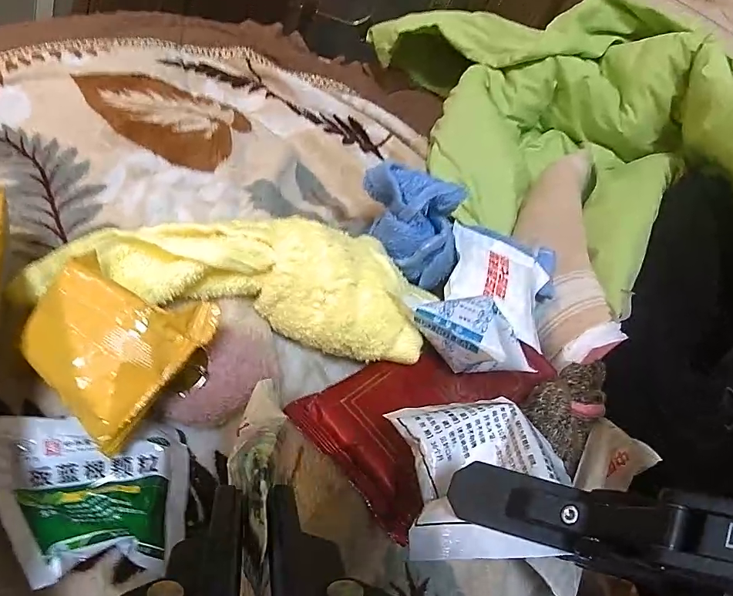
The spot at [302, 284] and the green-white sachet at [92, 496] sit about 127 mm from each other.
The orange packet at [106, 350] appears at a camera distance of 149 mm.
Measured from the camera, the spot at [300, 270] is 213 mm away.
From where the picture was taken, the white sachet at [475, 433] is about 157 mm away.
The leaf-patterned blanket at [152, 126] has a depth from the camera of 293 mm.
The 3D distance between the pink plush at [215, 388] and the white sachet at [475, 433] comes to 99 mm.
